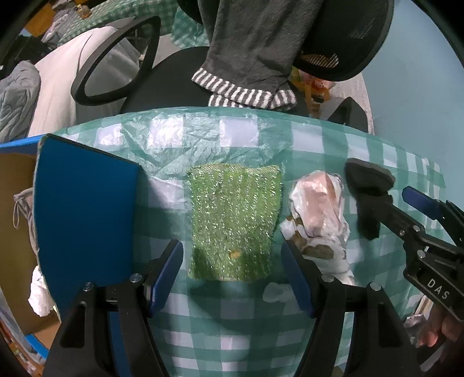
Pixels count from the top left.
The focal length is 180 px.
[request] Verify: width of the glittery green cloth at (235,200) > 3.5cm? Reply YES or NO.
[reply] YES.
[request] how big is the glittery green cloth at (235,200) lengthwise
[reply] 10.4cm.
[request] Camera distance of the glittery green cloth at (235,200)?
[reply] 14.4cm.
